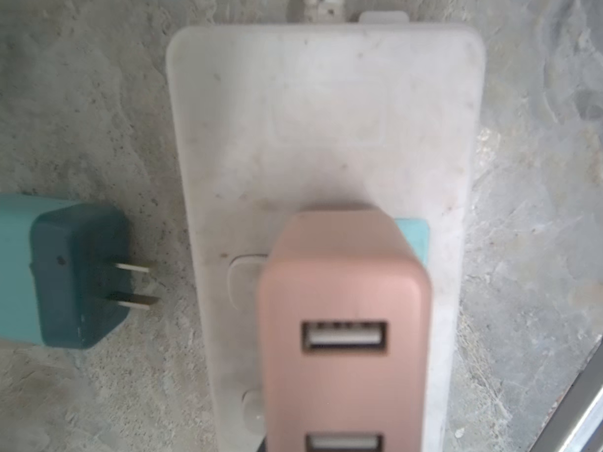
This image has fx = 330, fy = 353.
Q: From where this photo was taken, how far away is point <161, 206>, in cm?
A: around 12.5 centimetres
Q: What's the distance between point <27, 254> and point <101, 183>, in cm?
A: around 3.2 centimetres
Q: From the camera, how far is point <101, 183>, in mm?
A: around 125 millimetres
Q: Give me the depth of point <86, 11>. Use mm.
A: around 112 millimetres
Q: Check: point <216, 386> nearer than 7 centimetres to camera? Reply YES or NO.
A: NO
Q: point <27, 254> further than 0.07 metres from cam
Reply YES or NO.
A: YES
